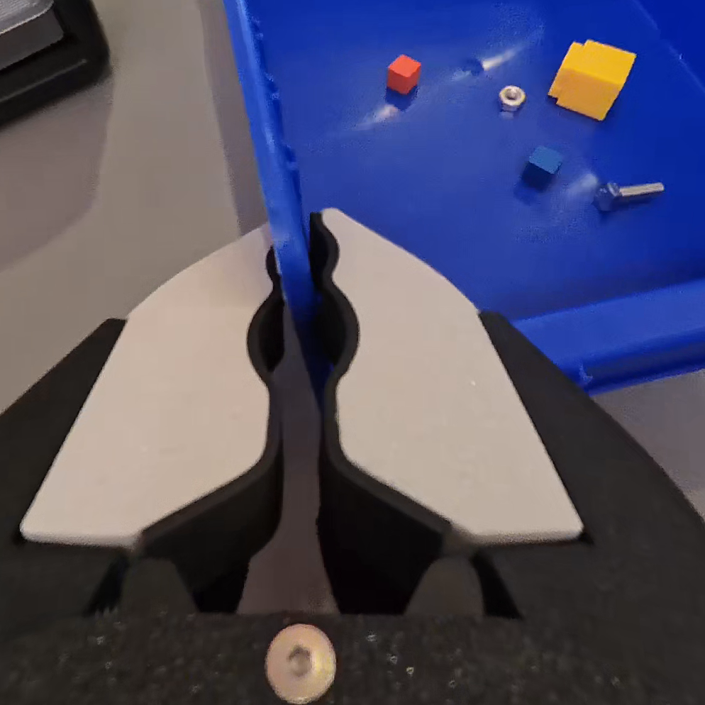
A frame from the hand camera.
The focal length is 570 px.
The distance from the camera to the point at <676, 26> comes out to twenty-four centimetres.
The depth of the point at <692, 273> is twenty-one centimetres.
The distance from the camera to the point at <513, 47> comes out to twenty-four centimetres.
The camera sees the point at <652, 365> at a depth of fifteen centimetres.
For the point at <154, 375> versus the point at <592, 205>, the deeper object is the point at <592, 205>.
